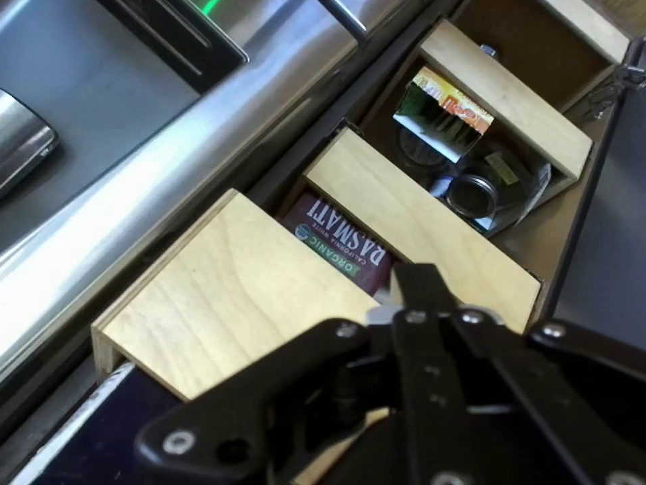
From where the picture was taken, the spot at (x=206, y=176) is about 38 cm away.
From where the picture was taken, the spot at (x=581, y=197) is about 77 cm away.
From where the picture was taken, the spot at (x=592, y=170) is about 80 cm away.
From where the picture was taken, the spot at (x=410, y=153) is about 88 cm away.
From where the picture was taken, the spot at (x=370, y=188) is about 61 cm away.
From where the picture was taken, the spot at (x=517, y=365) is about 10 cm away.
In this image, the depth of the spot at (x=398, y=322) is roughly 13 cm.
